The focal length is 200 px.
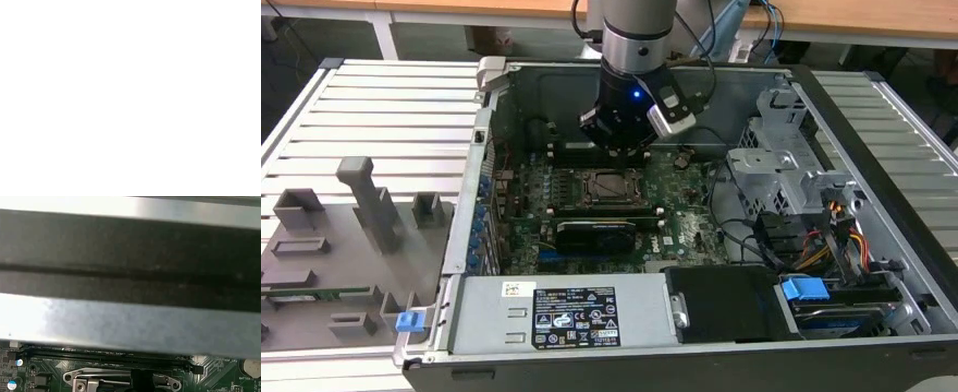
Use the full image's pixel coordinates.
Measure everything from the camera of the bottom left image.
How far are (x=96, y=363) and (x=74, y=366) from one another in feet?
0.065

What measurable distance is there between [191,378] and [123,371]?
6.0 cm

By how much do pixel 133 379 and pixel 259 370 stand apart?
11.7 cm

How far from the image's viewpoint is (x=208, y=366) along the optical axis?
171 millimetres

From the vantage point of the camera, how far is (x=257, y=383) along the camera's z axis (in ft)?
0.568

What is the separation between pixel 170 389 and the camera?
0.552 feet

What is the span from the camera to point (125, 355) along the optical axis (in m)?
0.172

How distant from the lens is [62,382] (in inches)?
6.68

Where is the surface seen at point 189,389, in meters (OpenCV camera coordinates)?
(0.052, 0.084, 0.172)

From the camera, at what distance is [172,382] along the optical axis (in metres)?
0.170

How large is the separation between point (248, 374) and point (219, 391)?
0.094 feet

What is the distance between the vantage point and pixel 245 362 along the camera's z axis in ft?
0.555

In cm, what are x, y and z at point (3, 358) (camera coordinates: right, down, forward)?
(-11.1, 5.6, 17.0)

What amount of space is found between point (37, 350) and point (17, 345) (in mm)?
17

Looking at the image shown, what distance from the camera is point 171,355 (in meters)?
0.170

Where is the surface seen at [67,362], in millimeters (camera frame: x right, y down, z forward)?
(-55, 59, 171)

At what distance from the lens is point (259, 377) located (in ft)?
0.568
